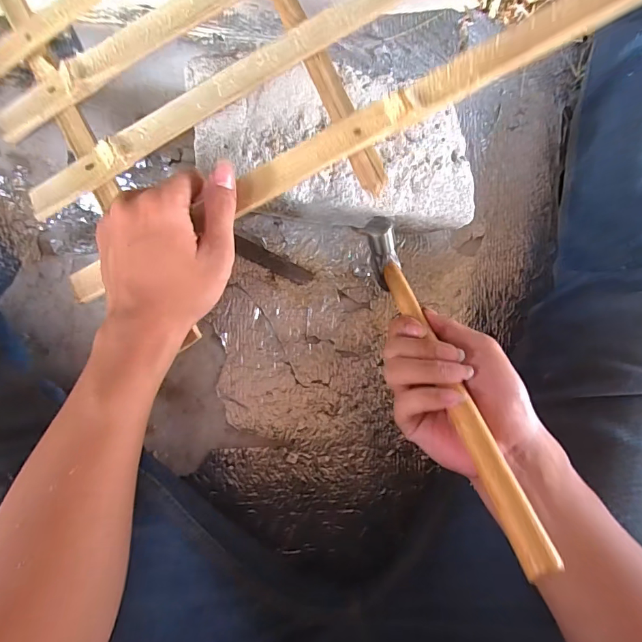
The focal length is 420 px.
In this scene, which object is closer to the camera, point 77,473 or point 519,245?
point 77,473

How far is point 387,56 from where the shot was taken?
0.431 meters

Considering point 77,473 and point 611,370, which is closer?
point 77,473

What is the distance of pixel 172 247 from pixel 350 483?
294 mm

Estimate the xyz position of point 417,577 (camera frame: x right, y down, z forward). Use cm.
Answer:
(7.8, 20.8, 34.1)

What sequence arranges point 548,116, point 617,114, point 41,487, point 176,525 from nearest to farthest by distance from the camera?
point 41,487 → point 176,525 → point 617,114 → point 548,116

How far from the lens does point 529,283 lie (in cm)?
44.5

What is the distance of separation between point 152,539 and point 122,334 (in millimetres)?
150

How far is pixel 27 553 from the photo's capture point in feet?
0.771

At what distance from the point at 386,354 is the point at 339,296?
5.19 inches

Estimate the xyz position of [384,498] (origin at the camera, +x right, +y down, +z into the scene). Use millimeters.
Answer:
(65, 182, 431)

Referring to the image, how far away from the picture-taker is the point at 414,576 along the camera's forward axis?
0.343 metres

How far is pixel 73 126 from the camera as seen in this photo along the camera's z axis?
343 millimetres

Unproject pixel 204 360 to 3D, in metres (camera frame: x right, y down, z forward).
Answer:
(-0.113, 0.038, 0.407)

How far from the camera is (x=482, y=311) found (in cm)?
43.6

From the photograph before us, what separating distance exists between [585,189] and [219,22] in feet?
1.299

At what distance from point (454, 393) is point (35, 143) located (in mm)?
408

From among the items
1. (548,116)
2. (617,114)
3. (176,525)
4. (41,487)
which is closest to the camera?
(41,487)

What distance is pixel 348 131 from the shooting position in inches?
11.07

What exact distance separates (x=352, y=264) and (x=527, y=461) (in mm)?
237

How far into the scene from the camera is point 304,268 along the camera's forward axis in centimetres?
42.0

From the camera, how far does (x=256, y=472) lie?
41.5 centimetres

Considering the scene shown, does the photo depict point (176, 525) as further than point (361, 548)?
No
